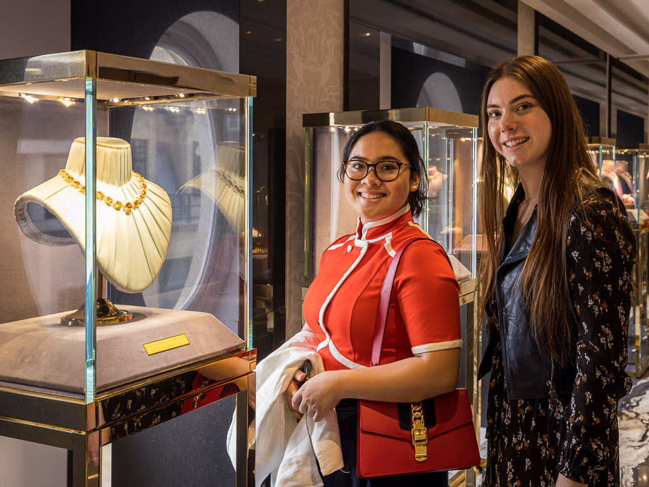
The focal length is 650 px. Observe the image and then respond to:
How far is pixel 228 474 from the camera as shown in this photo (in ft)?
4.75

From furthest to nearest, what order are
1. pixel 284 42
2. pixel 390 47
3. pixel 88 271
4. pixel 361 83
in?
pixel 390 47 > pixel 361 83 > pixel 284 42 > pixel 88 271

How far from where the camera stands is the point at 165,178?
4.15ft

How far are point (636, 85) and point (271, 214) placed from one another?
261 inches

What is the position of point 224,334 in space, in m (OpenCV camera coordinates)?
(-0.20, 0.19, 1.33)

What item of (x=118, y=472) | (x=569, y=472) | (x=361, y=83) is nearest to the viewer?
(x=569, y=472)

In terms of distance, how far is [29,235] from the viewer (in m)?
1.17

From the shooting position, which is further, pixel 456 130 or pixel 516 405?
pixel 456 130

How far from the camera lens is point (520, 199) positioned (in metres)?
1.54

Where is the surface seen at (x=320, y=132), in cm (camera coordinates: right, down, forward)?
(-1, -39, 228)

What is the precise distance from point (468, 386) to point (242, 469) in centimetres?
153

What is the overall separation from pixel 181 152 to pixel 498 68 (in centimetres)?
72

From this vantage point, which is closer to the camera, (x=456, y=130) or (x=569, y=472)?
(x=569, y=472)

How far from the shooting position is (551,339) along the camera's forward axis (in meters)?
1.30

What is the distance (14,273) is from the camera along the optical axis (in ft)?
3.85

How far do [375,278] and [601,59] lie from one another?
569cm

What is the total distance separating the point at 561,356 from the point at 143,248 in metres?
0.85

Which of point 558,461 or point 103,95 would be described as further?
point 558,461

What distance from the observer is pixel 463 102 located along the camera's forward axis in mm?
4557

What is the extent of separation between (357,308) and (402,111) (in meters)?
0.89

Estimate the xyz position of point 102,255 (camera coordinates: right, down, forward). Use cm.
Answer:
(-38, 2, 110)

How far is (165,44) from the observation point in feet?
6.74

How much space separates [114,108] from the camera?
117 cm
